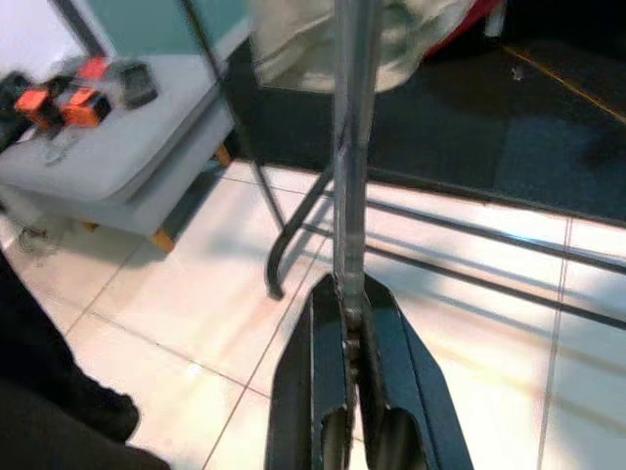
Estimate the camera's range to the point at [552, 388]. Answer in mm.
669 mm
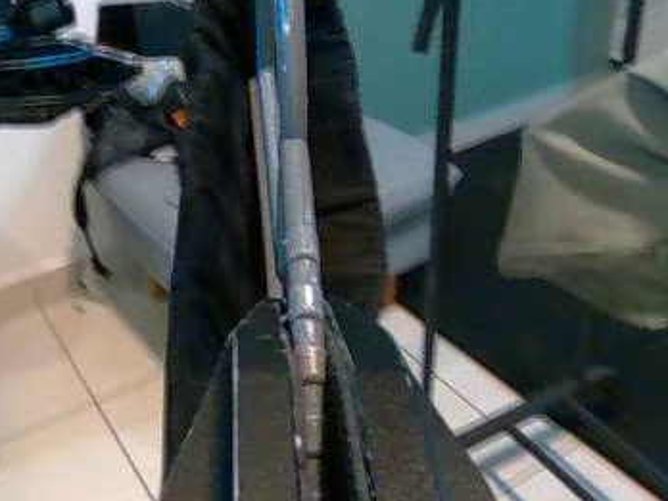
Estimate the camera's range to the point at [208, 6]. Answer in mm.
160 mm
